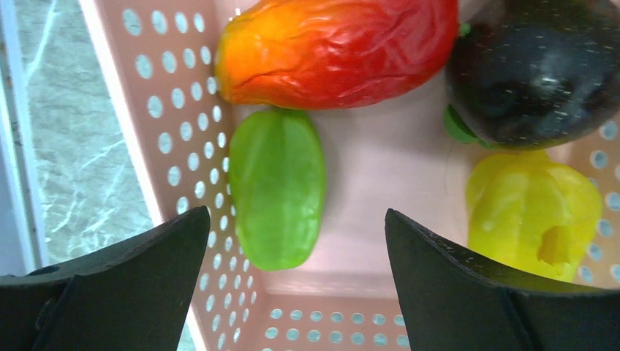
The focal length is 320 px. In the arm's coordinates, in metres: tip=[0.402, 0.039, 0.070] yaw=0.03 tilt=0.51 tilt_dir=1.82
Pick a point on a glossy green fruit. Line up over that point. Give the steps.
Glossy green fruit: at (276, 173)
Going straight down, the gripper lands at: (301, 200)
Gap right in the image: about -0.013 m
Gap up in the image: about 0.013 m
Image right, in the arm's axes = (cos(yaw), sin(yaw)) = (cos(0.03), sin(0.03)) = (1.000, 0.030)
Image up, in the arm's axes = (-sin(yaw), cos(yaw)) = (-0.030, 1.000)
Move = gap right * image right + gap up * image up = -0.013 * (1.000, 0.030) + 0.013 * (-0.030, 1.000) = (-0.013, 0.013) m
Target = tip + move = (0.402, 0.039) + (-0.013, 0.013) = (0.389, 0.052) m
Length of the move = sqrt((-0.013)^2 + 0.013^2) = 0.018 m
Lined up before moving (within 0.02 m)? 0.018 < 0.02, so yes
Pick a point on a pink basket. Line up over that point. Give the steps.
Pink basket: at (322, 306)
Going straight down, the gripper lands at: (301, 200)
Gap right in the image: about 0.010 m
Gap up in the image: about -0.103 m
Image right, in the arm's axes = (cos(yaw), sin(yaw)) = (cos(0.03), sin(0.03)) = (1.000, 0.030)
Image up, in the arm's axes = (-sin(yaw), cos(yaw)) = (-0.030, 1.000)
Move = gap right * image right + gap up * image up = 0.010 * (1.000, 0.030) + (-0.103) * (-0.030, 1.000) = (0.013, -0.103) m
Target = tip + move = (0.402, 0.039) + (0.013, -0.103) = (0.415, -0.064) m
Length of the move = sqrt(0.013^2 + (-0.103)^2) = 0.104 m
Lined up before moving (within 0.02 m)? 0.104 >= 0.02, so no
